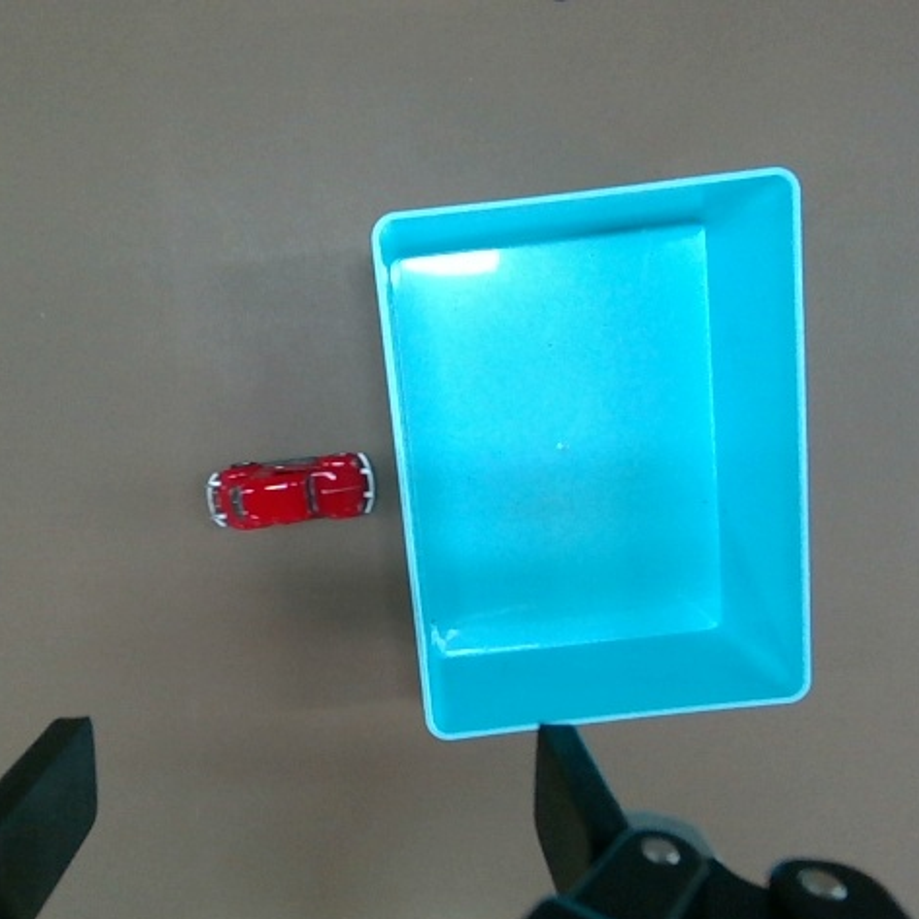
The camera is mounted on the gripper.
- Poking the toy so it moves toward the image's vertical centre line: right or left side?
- left
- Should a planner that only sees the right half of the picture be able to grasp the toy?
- no
